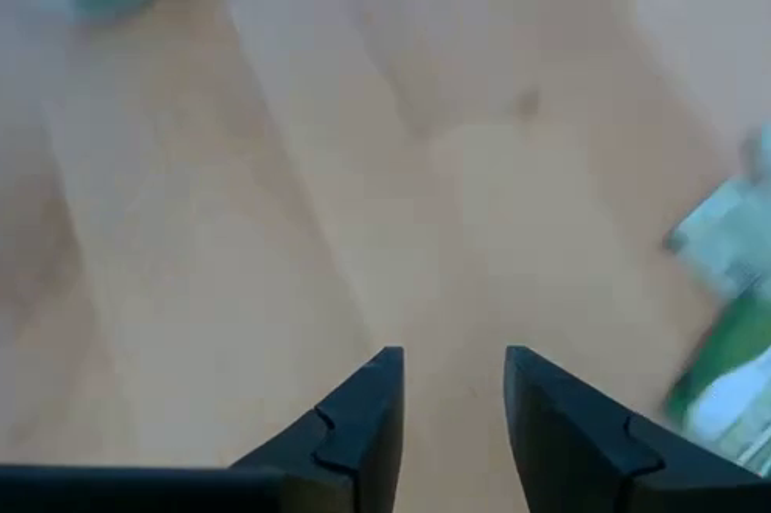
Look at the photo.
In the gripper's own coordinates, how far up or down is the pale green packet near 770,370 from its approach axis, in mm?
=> Down by 23 mm
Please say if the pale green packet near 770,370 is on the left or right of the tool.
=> Right
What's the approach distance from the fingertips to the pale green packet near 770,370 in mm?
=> 40 mm
